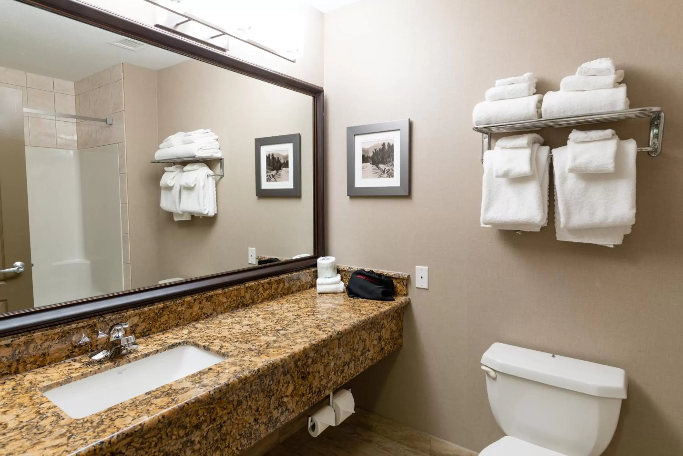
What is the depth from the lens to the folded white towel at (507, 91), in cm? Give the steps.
Edges: (485, 95), (535, 88)
True size parallel to the image plane ~ 20.4 cm
Size in pixels = sqrt((535 - 485)**2 + (95 - 88)**2) = 50 px
Focal length ~ 390 px
Distance = focal length * true size / size in pixels = 390 * 20.4 / 50 = 159.1 cm
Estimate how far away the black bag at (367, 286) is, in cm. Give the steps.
Edges: (346, 285), (395, 292)
True size parallel to the image plane ~ 25.8 cm
Size in pixels = sqrt((395 - 346)**2 + (292 - 285)**2) = 49 px
Distance = focal length * true size / size in pixels = 390 * 25.8 / 49 = 205.3 cm
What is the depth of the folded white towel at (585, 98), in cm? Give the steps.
Edges: (541, 106), (627, 97)
True size parallel to the image plane ~ 30.6 cm
Size in pixels = sqrt((627 - 541)**2 + (106 - 97)**2) = 86 px
Distance = focal length * true size / size in pixels = 390 * 30.6 / 86 = 138.8 cm
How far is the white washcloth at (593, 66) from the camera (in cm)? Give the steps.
Edges: (575, 73), (615, 70)
True size parallel to the image plane ~ 14.2 cm
Size in pixels = sqrt((615 - 575)**2 + (73 - 70)**2) = 40 px
Distance = focal length * true size / size in pixels = 390 * 14.2 / 40 = 138.4 cm
